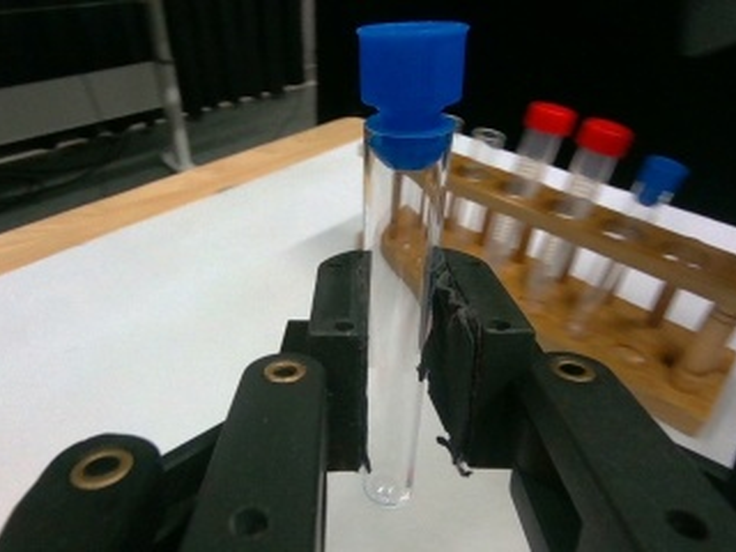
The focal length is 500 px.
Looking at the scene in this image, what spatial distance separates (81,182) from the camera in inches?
68.83

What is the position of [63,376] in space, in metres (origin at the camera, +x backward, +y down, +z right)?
(-0.273, 0.056, -0.171)

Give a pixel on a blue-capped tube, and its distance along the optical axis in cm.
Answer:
(654, 201), 23.9 cm

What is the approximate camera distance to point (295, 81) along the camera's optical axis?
101.82 inches

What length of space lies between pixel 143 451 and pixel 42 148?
2.270 meters

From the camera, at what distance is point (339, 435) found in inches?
3.45

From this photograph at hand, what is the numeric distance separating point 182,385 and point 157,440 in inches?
1.41

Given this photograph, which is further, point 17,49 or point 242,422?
point 17,49

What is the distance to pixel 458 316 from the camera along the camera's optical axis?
82 mm

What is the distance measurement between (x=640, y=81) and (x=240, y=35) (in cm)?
189.0

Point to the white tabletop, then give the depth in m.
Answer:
[95,346], 0.292 m

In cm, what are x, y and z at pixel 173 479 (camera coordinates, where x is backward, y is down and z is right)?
(-6.6, 2.7, -2.6)

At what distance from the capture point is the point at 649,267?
0.783 ft

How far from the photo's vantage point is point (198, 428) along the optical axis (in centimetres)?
25.0

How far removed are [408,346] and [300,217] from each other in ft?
1.139

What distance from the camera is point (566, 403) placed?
6.7cm

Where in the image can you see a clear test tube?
(392,334)

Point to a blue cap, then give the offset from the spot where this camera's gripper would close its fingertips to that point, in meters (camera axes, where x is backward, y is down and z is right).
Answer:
(412, 88), offset (0.053, -0.030, -0.001)

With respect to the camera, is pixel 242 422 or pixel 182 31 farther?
pixel 182 31

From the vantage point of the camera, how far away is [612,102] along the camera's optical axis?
0.877 metres

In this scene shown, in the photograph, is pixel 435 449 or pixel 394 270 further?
pixel 435 449
